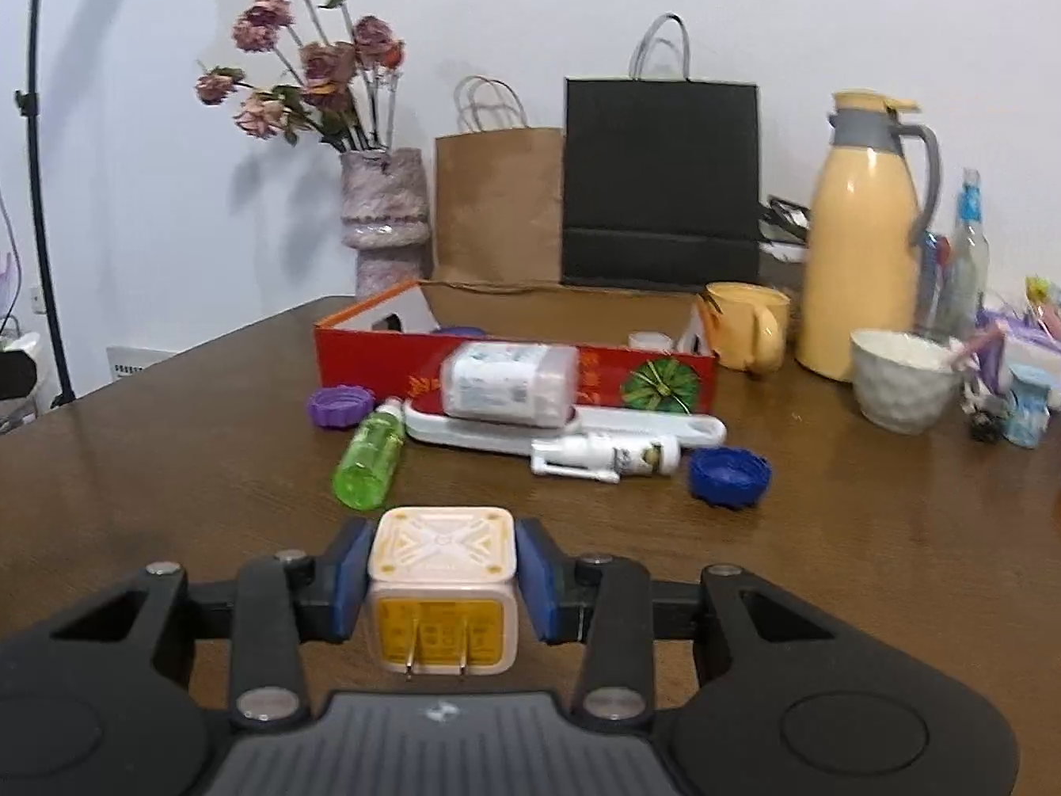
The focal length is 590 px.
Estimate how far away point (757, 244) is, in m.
0.62
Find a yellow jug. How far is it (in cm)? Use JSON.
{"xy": [858, 248], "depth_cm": 47.1}
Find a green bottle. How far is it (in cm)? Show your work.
Position in the image: (373, 458)
Edge pixels: (348, 446), (398, 462)
Apparent span = √((398 − 348)² + (462 − 446)²) = 52 px
Physical span ≈ 3.3 cm
Distance = focal length × physical span / apparent span = 590 × 3.3 / 52 = 37.4 cm
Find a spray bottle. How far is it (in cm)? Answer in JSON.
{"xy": [605, 455], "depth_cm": 36.7}
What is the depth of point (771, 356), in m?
0.51
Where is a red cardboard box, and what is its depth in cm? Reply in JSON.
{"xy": [377, 356], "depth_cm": 48.3}
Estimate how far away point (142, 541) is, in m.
0.32
